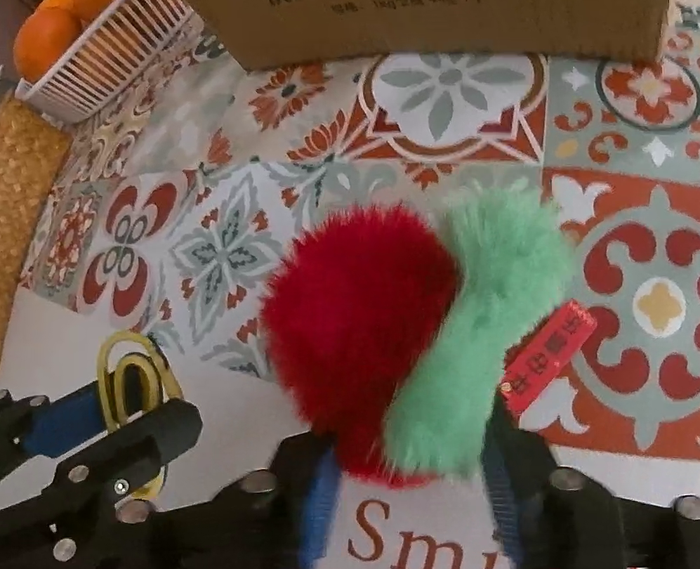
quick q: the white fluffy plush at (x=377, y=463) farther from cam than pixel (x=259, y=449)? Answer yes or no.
This image doesn't seem to have a white fluffy plush in it.
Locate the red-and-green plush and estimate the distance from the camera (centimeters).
(x=403, y=331), 9cm
